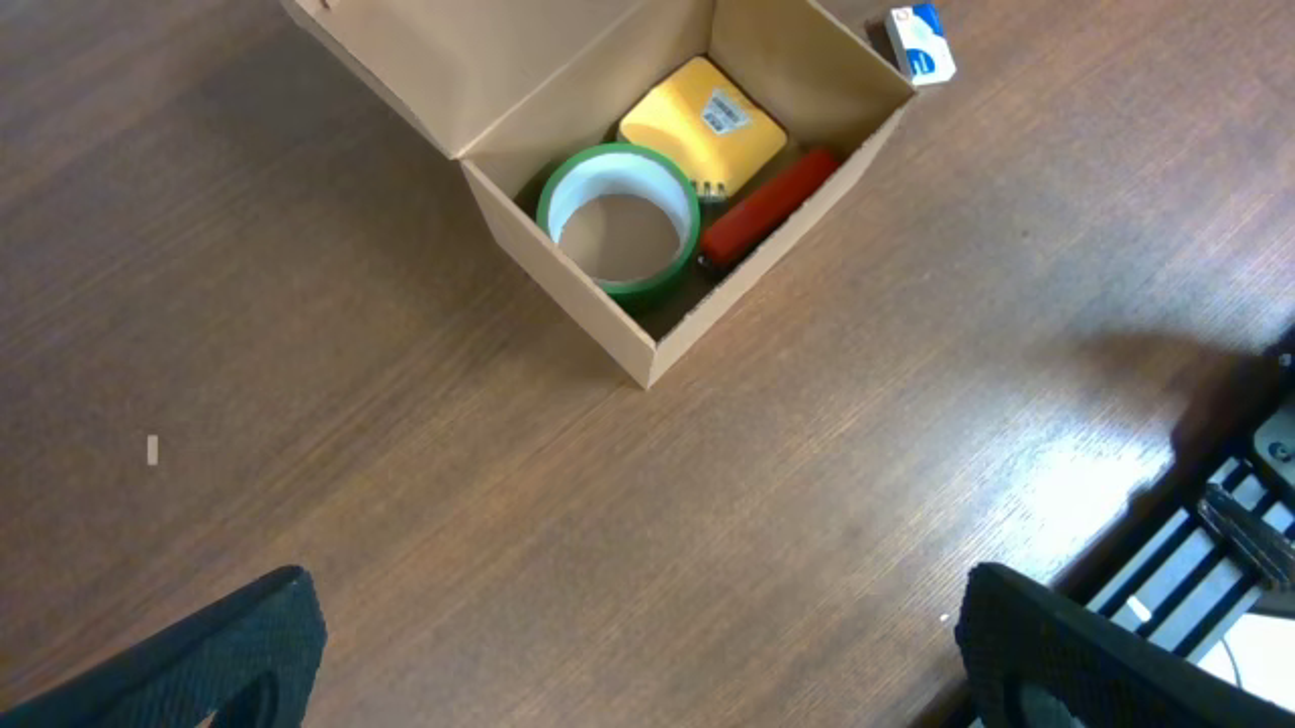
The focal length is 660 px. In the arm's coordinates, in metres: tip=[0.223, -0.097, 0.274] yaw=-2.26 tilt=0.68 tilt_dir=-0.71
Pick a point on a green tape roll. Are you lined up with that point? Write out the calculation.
Green tape roll: at (614, 168)
Spot straight below the gripper: (640, 537)
Gap right in the image ≈ -0.017 m
Gap up in the image ≈ 0.211 m
Image right, in the arm's axes = (cos(yaw), sin(yaw)) = (cos(-2.26), sin(-2.26)) = (-0.636, -0.772)
Image up, in the arm's axes = (-sin(yaw), cos(yaw)) = (0.772, -0.636)
Move = gap right · image right + gap up · image up = -0.017 · (-0.636, -0.772) + 0.211 · (0.772, -0.636) = (0.174, -0.121) m
Target = tip + move = (0.223, -0.097) + (0.174, -0.121) = (0.397, -0.218) m
Length of the move = √(0.174² + (-0.121)²) = 0.212 m
Lined up (within 0.02 m)? 0.212 ≥ 0.02, so no
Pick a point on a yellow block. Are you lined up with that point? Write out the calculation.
Yellow block: at (695, 120)
Spot straight below the gripper: (640, 537)
Gap right in the image ≈ 0.032 m
Gap up in the image ≈ 0.251 m
Image right, in the arm's axes = (cos(yaw), sin(yaw)) = (cos(-2.26), sin(-2.26)) = (-0.636, -0.772)
Image up, in the arm's axes = (-sin(yaw), cos(yaw)) = (0.772, -0.636)
Move = gap right · image right + gap up · image up = 0.032 · (-0.636, -0.772) + 0.251 · (0.772, -0.636) = (0.173, -0.184) m
Target = tip + move = (0.223, -0.097) + (0.173, -0.184) = (0.396, -0.281) m
Length of the move = √(0.173² + (-0.184)²) = 0.253 m
Lined up (within 0.02 m)? 0.253 ≥ 0.02, so no
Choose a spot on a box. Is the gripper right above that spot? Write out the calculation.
Box: at (514, 77)
Spot straight below the gripper: (640, 537)
Gap right in the image ≈ -0.064 m
Gap up in the image ≈ 0.224 m
Image right, in the arm's axes = (cos(yaw), sin(yaw)) = (cos(-2.26), sin(-2.26)) = (-0.636, -0.772)
Image up, in the arm's axes = (-sin(yaw), cos(yaw)) = (0.772, -0.636)
Move = gap right · image right + gap up · image up = -0.064 · (-0.636, -0.772) + 0.224 · (0.772, -0.636) = (0.214, -0.093) m
Target = tip + move = (0.223, -0.097) + (0.214, -0.093) = (0.437, -0.190) m
Length of the move = √(0.214² + (-0.093)²) = 0.233 m
Lined up (within 0.02 m)? 0.233 ≥ 0.02, so no
